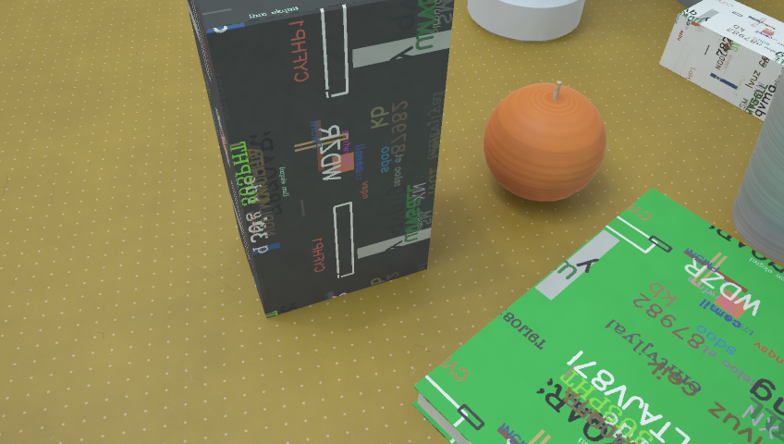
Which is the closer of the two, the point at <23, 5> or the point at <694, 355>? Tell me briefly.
The point at <694, 355>, by the look of it.
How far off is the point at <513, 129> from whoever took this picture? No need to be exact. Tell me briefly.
Somewhere near 35 cm.
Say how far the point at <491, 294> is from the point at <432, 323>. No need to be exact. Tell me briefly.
4 cm or so.
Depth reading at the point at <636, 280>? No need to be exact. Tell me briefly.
32 cm or so.
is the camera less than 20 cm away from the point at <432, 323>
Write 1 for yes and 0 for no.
0
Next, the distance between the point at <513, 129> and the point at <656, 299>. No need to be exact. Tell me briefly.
Roughly 11 cm.
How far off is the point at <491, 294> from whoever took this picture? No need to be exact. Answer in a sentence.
It's 34 cm away.
